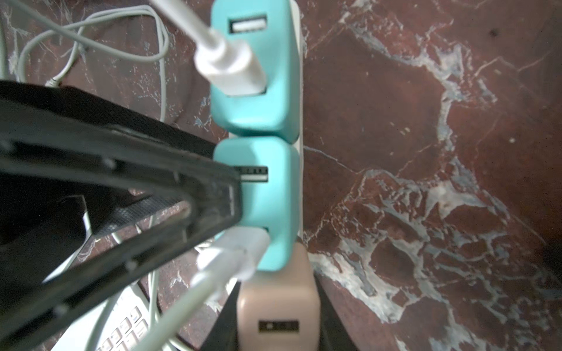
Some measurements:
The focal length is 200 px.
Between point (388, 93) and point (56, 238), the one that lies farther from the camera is point (388, 93).
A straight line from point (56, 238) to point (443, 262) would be 7.3 inches long.
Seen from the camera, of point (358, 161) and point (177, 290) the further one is point (177, 290).
